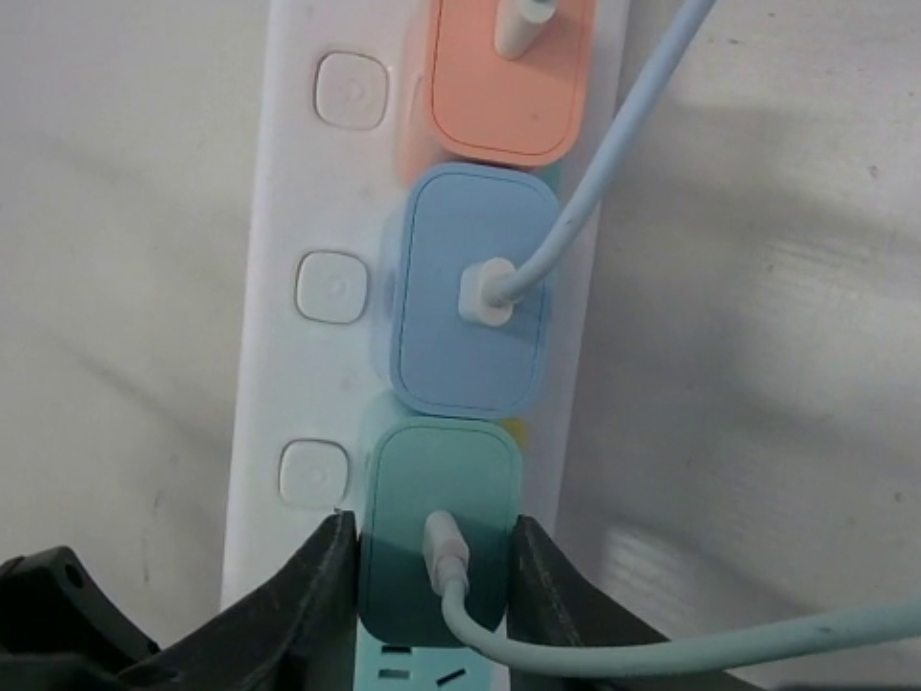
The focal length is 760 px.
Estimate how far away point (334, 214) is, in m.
0.16
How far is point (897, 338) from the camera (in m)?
0.16
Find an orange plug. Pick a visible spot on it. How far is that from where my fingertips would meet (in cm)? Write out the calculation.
Where the fingertips would meet: pixel (434, 536), depth ~ 14.9 cm
Orange plug: pixel (507, 71), depth ~ 12.9 cm
Ahead = object depth - fingertip depth = 12.9 - 14.9 = -2.0 cm
Right of the fingertips ~ 1.3 cm
Down from the fingertips ~ -8.2 cm
Total distance = sqrt(ahead**2 + right**2 + down**2) = sqrt((-2.0)**2 + 1.3**2 + (-8.2)**2) = 8.5 cm
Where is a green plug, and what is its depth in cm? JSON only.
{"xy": [442, 511], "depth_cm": 13.3}
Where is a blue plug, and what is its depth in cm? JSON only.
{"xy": [469, 317], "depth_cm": 12.9}
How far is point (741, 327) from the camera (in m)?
0.17
